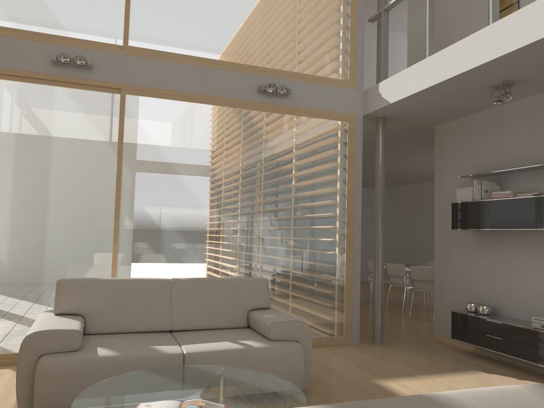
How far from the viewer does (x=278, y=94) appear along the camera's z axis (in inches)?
205

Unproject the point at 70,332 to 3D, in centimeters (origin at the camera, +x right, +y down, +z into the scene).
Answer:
(-134, 85, 312)

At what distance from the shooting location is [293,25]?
213 inches

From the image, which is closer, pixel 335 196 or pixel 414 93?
pixel 414 93

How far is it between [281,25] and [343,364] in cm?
372

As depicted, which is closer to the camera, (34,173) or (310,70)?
(34,173)

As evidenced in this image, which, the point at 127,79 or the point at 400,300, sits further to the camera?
the point at 400,300

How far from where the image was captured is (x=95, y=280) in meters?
3.79

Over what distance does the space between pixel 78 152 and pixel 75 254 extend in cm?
99

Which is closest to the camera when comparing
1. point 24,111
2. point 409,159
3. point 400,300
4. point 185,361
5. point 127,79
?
point 185,361

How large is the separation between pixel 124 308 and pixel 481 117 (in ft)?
14.1

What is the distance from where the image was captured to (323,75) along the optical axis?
18.1 feet

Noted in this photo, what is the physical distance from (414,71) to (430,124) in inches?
55.3

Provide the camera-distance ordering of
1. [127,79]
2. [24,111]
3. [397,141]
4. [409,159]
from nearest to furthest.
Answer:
[24,111]
[127,79]
[397,141]
[409,159]

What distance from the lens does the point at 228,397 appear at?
2496 millimetres

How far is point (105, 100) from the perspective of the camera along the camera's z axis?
467cm

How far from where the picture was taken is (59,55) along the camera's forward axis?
172 inches

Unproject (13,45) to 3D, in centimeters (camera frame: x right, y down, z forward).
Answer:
(-240, -147, 438)

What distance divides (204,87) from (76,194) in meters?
1.69

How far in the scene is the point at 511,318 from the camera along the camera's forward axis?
4782 mm

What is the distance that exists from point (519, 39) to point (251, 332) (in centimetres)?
310

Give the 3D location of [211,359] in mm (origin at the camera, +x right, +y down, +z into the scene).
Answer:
(-425, 1090, 3292)

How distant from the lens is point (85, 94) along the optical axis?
4.60 meters
